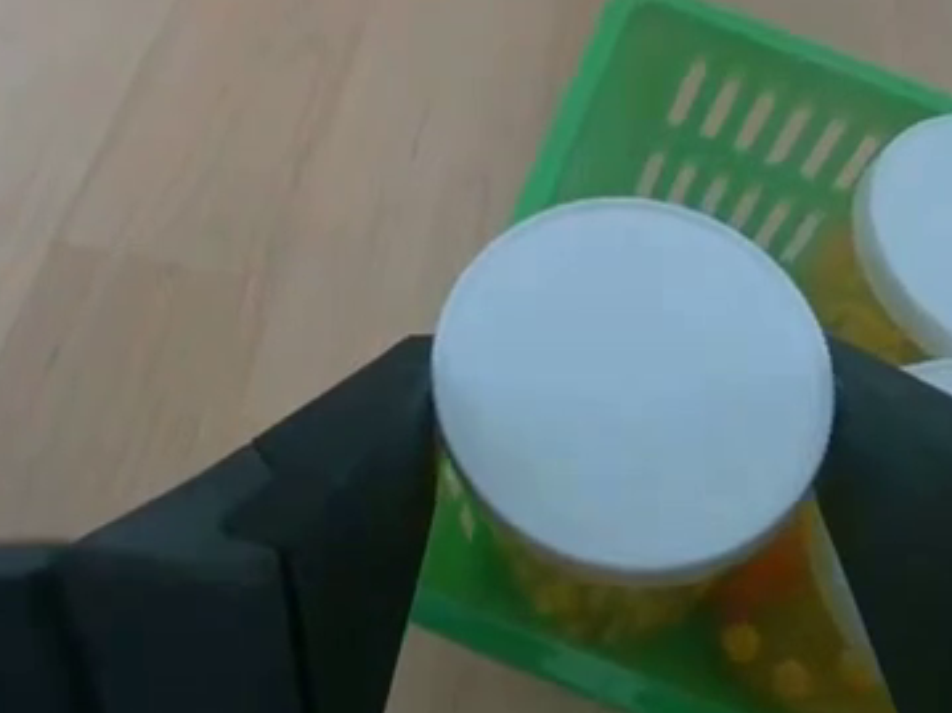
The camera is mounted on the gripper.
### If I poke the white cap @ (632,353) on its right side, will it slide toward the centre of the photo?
yes

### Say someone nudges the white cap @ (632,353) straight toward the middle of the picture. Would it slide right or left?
left

